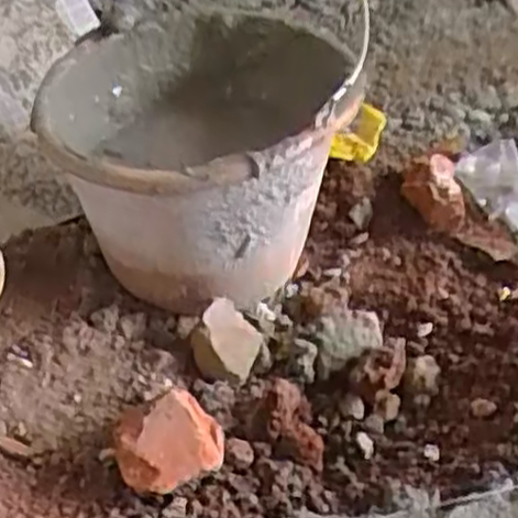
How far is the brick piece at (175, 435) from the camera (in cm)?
64.9
